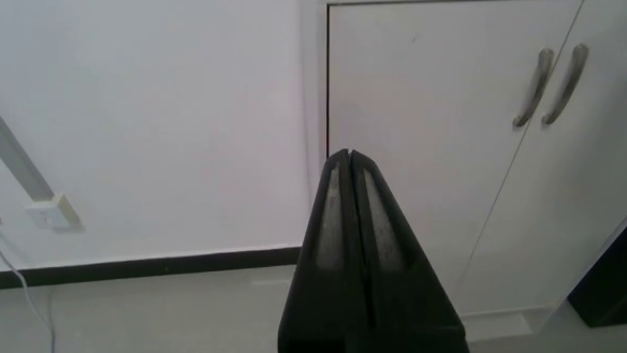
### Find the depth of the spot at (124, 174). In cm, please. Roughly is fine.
81 cm.

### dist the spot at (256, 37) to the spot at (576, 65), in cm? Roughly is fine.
51 cm.

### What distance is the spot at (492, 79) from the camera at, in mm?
429 mm.

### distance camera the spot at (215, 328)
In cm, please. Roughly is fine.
93 cm.

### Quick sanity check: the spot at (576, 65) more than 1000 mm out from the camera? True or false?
False.

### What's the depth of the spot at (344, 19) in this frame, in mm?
362 mm.

